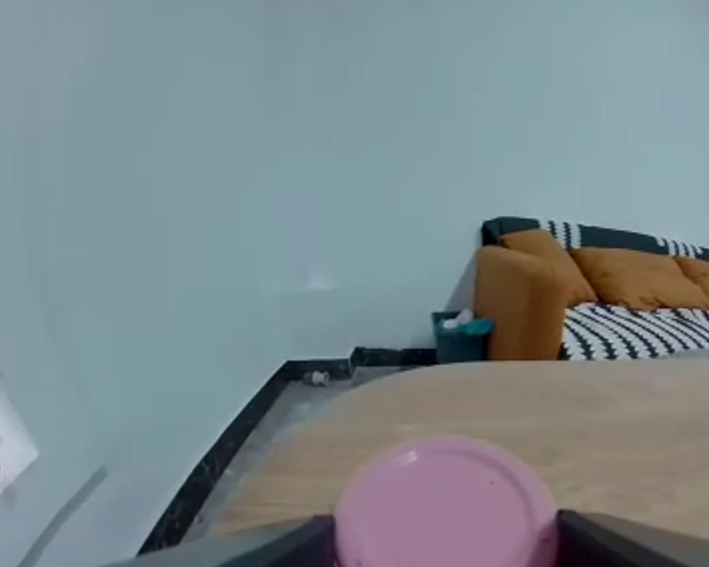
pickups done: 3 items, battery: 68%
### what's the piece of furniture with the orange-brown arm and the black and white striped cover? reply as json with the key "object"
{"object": "sofa"}

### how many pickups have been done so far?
3 items have been picked up so far.

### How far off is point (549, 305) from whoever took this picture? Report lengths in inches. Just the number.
20.3

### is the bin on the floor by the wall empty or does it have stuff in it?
it has some stuff in it, with something white showing at the top.

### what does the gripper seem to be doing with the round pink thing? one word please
holding

